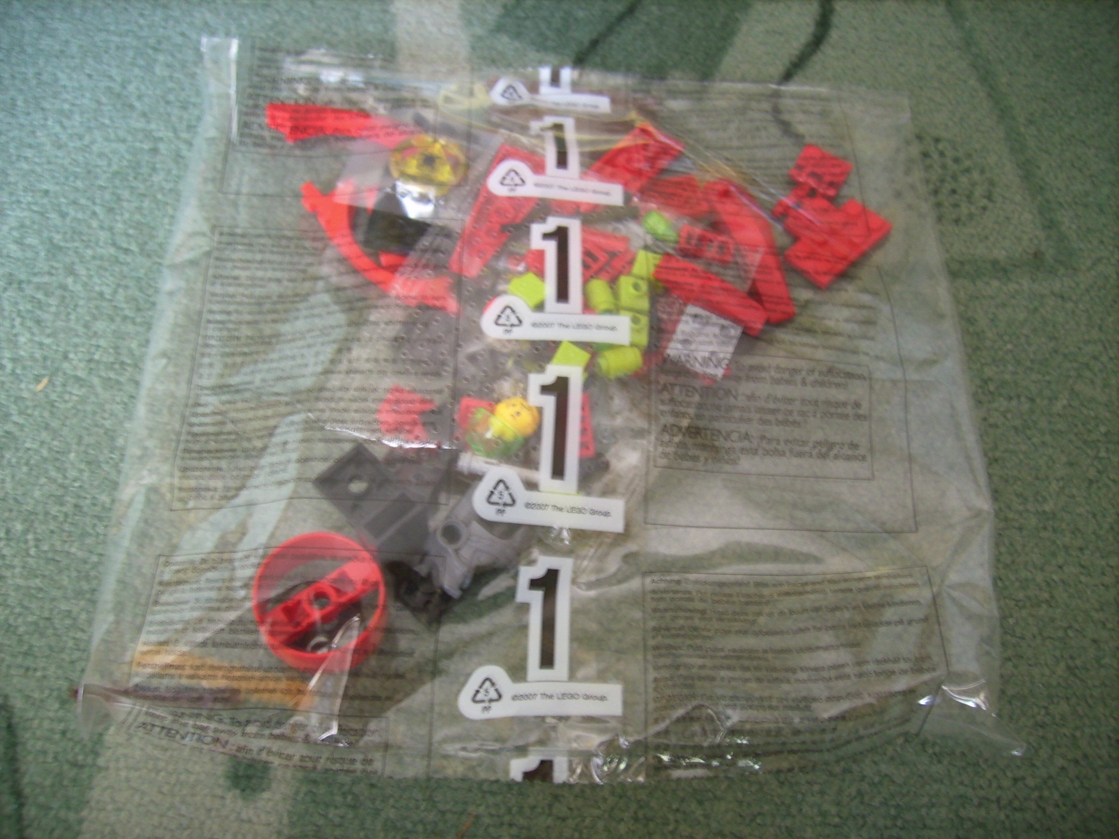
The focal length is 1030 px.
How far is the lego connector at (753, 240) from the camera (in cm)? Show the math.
Edge pixels: (721, 179), (788, 319)
Physical size ≈ 4.6 cm
Size in pixels = √((788 − 721)² + (319 − 179)²) = 155 px
Depth = focal length × physical size ÷ size in pixels = 1030 × 4.6 ÷ 155 = 30.6 cm
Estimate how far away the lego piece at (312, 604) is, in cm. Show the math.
Edge pixels: (313, 532), (313, 673)
Physical size ≈ 3.6 cm
Size in pixels = 673 − 532 = 141 px
Depth = focal length × physical size ÷ size in pixels = 1030 × 3.6 ÷ 141 = 26.3 cm
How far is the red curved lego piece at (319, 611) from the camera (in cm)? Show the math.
Edge pixels: (313, 532), (313, 673)
Physical size ≈ 3.6 cm
Size in pixels = 673 − 532 = 141 px
Depth = focal length × physical size ÷ size in pixels = 1030 × 3.6 ÷ 141 = 26.3 cm
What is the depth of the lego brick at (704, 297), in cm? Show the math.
Edge pixels: (656, 266), (766, 321)
Physical size ≈ 3.5 cm
Size in pixels = √((766 − 656)² + (321 − 266)²) = 123 px
Depth = focal length × physical size ÷ size in pixels = 1030 × 3.5 ÷ 123 = 29.3 cm
